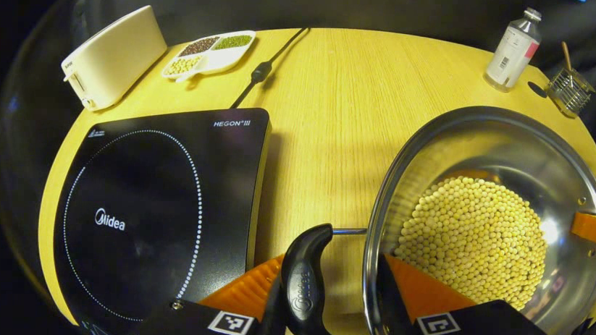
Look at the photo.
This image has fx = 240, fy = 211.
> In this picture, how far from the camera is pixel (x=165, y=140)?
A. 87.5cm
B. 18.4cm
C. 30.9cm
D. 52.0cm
B
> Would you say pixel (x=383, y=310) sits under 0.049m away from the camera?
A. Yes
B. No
B
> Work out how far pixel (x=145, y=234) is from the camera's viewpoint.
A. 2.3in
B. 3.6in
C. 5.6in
C
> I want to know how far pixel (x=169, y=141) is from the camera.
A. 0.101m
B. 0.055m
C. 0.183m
C
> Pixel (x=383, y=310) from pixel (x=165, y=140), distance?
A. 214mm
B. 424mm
A
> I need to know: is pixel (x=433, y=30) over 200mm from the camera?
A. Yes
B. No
A
